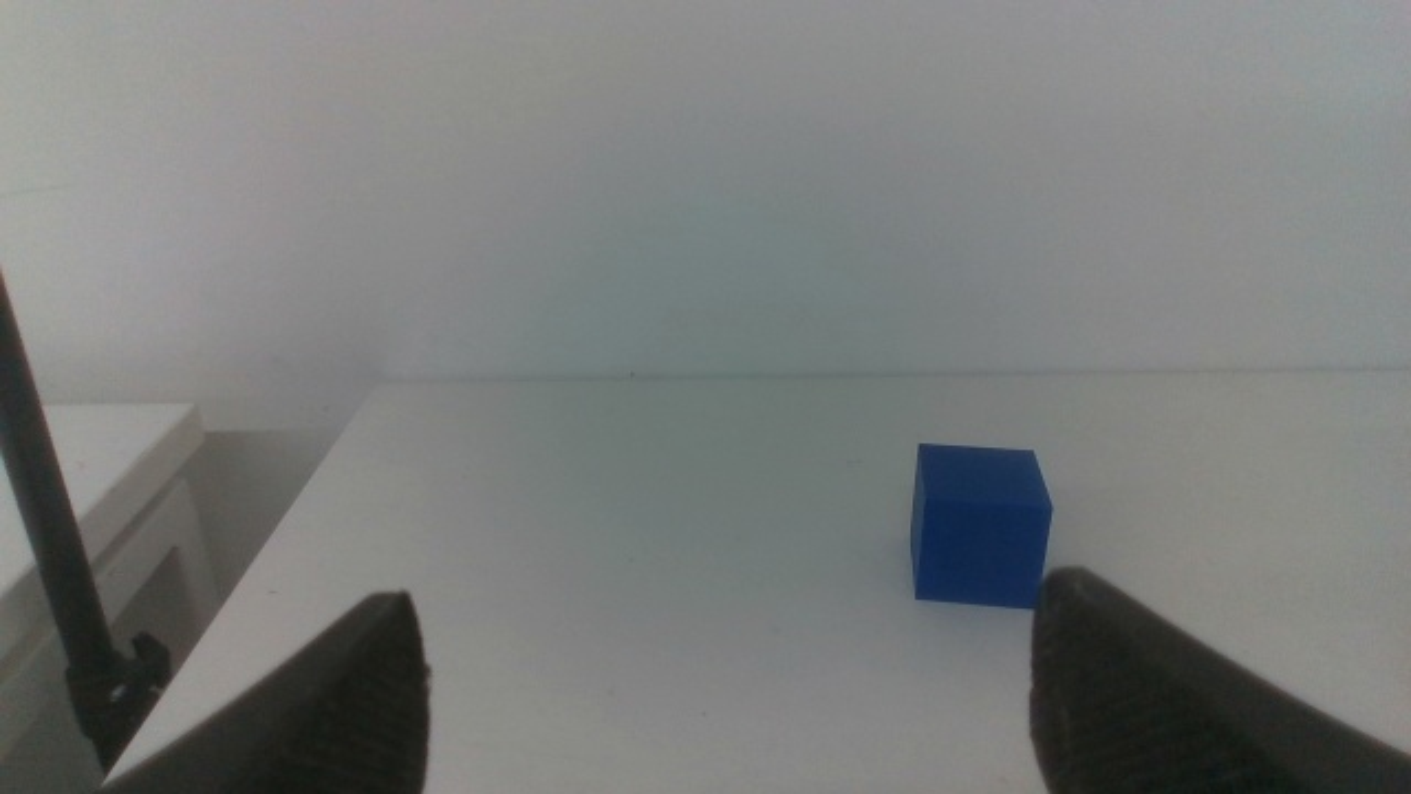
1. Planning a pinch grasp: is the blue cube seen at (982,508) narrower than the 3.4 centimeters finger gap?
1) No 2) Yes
1) No
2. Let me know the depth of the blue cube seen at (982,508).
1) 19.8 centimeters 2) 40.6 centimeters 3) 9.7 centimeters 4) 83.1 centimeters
2) 40.6 centimeters
